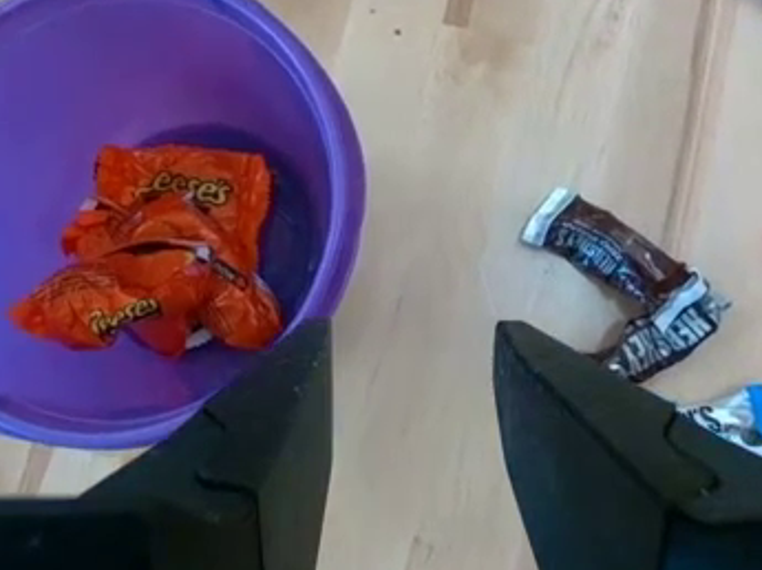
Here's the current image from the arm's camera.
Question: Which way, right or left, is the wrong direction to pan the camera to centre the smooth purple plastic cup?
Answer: right

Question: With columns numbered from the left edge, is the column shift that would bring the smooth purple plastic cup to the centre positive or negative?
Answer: positive

